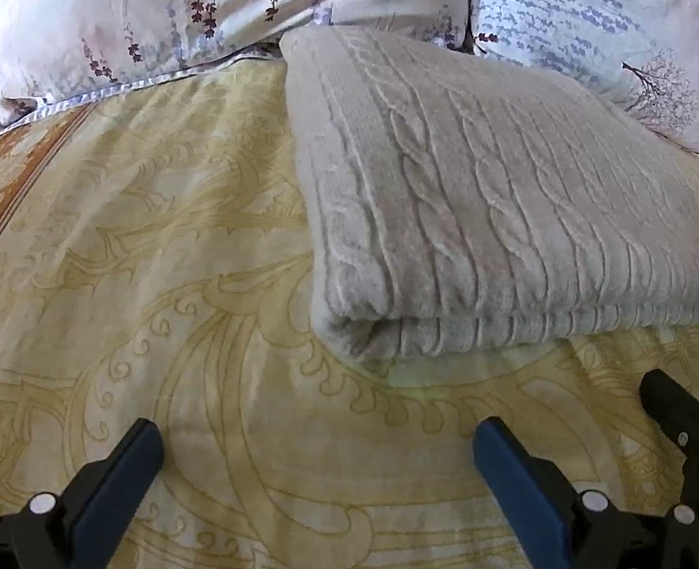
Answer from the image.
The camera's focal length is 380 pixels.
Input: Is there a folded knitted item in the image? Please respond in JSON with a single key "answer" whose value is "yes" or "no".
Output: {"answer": "yes"}
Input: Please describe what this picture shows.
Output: A folded cable-knit textile rests on a patterned bed covering in front of floral pillows, with parts of a gripper visible at the lower edge.
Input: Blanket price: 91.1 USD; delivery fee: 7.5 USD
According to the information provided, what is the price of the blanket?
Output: 91.1 USD
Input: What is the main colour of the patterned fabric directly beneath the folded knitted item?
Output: Yellow
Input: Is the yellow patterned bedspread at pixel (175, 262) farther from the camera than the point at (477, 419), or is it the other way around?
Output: the yellow patterned bedspread at pixel (175, 262)
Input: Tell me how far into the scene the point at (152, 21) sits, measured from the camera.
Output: about 21.6 centimeters
